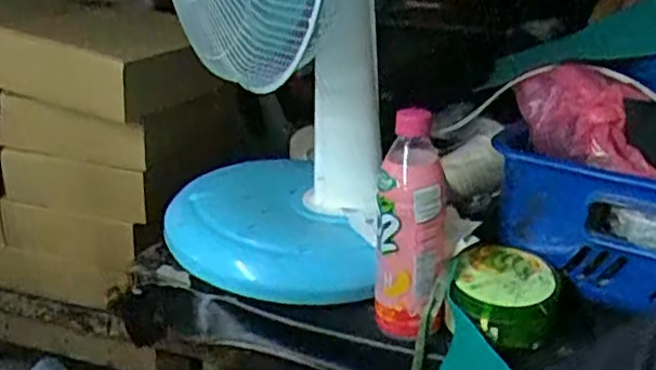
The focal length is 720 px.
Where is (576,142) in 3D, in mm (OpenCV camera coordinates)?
(232, -40, 670)

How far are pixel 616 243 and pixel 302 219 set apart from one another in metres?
0.315

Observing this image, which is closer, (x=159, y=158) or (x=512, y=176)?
(x=512, y=176)

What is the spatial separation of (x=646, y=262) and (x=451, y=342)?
0.612ft

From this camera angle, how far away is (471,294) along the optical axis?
63.1cm

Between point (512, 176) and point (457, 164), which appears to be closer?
point (512, 176)

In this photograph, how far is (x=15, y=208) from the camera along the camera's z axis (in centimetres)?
102.3

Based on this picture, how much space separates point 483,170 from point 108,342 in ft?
1.931

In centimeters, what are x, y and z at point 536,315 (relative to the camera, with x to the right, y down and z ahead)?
(18.0, 11.3, 62.1)

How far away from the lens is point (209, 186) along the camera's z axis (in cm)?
81.5

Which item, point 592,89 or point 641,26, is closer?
point 592,89

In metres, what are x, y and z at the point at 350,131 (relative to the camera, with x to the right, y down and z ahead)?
(0.024, -0.058, 0.775)

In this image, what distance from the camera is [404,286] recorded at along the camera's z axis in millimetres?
641

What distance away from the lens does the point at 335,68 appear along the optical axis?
66.8cm

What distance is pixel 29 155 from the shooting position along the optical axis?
3.121ft

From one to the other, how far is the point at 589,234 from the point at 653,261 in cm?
5.7

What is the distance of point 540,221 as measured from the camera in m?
0.669

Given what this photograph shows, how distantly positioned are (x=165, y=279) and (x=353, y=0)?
1.134ft

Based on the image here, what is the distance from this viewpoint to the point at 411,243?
2.050 ft

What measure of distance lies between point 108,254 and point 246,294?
0.336 m

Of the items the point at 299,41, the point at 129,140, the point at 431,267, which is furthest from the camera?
the point at 129,140

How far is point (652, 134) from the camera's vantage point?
661 millimetres

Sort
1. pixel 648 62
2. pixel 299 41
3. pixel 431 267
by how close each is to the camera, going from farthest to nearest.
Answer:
pixel 648 62 > pixel 431 267 > pixel 299 41
